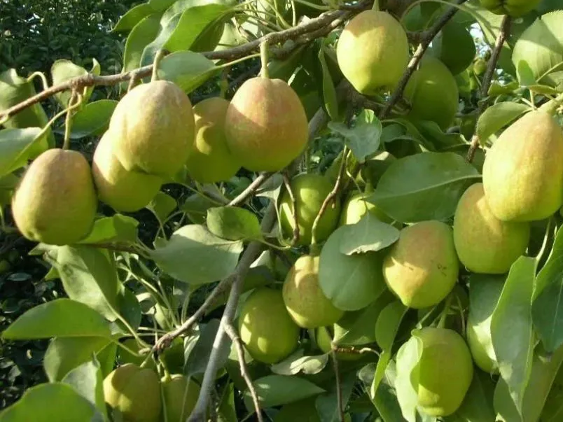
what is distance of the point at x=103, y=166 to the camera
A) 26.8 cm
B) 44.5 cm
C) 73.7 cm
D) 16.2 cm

C

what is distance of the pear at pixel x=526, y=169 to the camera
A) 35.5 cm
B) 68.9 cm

B

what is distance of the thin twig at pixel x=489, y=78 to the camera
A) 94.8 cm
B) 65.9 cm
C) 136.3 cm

A

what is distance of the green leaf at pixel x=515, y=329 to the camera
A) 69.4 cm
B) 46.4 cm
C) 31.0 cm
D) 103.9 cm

A

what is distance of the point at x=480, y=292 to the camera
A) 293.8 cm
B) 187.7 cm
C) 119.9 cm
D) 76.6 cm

D

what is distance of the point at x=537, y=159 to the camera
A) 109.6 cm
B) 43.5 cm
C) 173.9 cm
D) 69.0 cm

D

